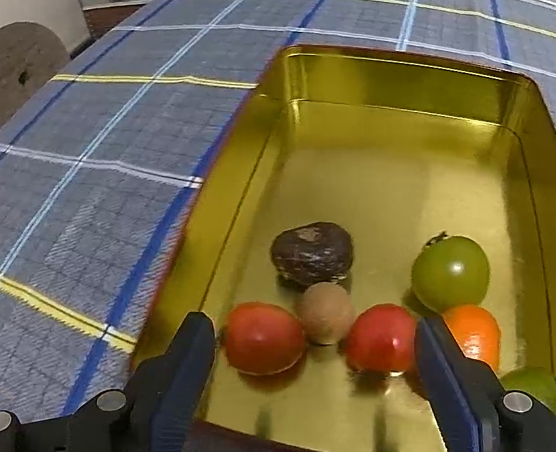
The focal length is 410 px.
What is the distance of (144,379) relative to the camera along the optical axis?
84 millimetres

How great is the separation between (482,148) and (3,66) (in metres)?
1.537

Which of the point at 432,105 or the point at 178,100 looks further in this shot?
the point at 178,100

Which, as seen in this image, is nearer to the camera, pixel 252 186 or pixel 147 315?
pixel 147 315

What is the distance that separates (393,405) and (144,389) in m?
0.121

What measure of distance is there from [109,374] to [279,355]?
0.090 metres

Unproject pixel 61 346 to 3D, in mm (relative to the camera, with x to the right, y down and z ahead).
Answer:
(-119, 66, 192)

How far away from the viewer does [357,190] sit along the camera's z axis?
0.772 ft

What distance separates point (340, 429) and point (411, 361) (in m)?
0.042

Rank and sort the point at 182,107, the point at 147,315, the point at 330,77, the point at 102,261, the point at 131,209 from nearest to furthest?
the point at 147,315
the point at 102,261
the point at 131,209
the point at 330,77
the point at 182,107

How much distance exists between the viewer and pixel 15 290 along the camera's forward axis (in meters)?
0.216

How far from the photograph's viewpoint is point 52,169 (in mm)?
283

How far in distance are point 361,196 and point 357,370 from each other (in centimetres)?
10.3

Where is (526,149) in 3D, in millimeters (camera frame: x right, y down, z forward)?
(164, -50, 231)

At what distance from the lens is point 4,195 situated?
0.272 m

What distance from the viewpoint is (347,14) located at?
389 mm

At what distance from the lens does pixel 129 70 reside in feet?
1.183

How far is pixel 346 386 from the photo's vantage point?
169 mm

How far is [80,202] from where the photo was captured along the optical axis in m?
0.256

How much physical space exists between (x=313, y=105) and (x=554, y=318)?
8.36 inches

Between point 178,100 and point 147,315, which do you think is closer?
point 147,315

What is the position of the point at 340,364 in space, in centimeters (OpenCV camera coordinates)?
(2.7, 6.3, 17.5)

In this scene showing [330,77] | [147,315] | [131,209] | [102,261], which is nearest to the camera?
[147,315]
